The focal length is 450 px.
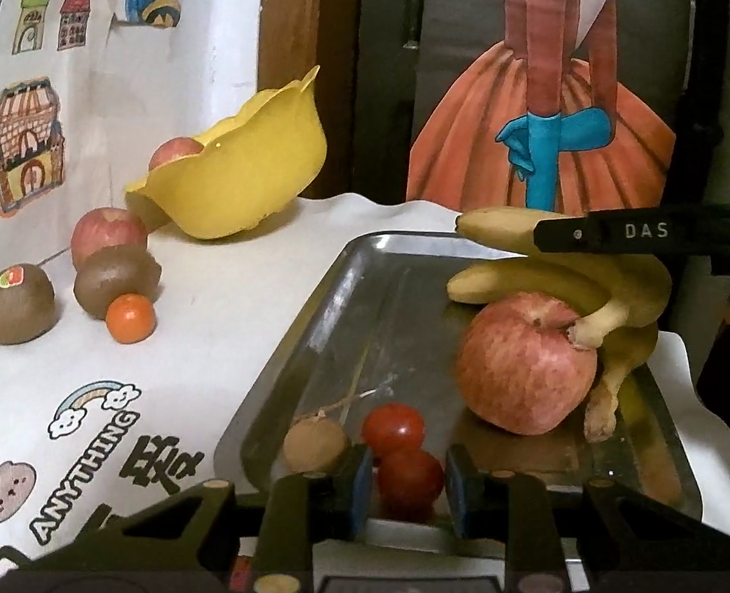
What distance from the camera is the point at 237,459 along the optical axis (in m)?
0.166

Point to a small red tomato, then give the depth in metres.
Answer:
(409, 481), 0.146 metres

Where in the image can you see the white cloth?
[211,314]

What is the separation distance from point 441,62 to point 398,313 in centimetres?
60.4

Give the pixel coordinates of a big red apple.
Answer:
(524,366)

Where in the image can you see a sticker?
(11,278)

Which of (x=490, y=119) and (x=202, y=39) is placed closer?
(x=202, y=39)

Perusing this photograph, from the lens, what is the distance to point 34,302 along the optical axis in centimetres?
25.2

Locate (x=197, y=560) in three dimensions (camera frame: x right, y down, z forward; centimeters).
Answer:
(-2.9, 4.2, 6.1)

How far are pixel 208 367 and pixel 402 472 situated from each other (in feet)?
0.462

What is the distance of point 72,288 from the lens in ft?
1.092

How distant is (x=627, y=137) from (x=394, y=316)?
80.1 centimetres

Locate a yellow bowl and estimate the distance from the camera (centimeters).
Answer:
(239, 174), 35.8 centimeters

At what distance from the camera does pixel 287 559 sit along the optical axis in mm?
64

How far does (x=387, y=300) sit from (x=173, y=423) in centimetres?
16.9

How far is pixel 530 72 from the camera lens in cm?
72.5

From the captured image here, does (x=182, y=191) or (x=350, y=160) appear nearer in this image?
(x=182, y=191)

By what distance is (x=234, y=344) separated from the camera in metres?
0.266

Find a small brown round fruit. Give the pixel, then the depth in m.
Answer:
[316, 446], 0.163 m

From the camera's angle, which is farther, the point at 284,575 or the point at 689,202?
the point at 689,202

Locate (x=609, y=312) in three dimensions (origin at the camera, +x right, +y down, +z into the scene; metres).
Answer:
(0.109, 0.005, 0.181)

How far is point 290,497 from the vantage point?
87 millimetres

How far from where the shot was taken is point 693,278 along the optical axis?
0.917 m
